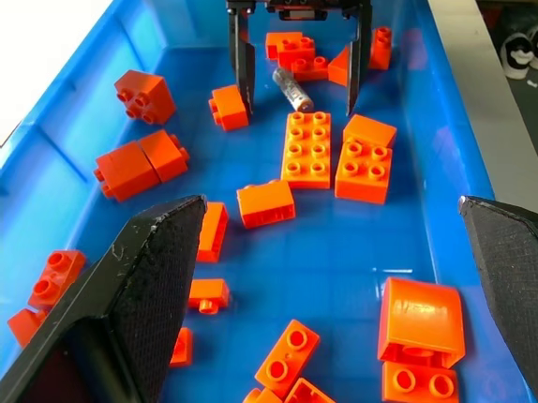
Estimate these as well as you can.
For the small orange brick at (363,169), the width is 2.9 cm.
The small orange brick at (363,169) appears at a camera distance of 21.2 cm.
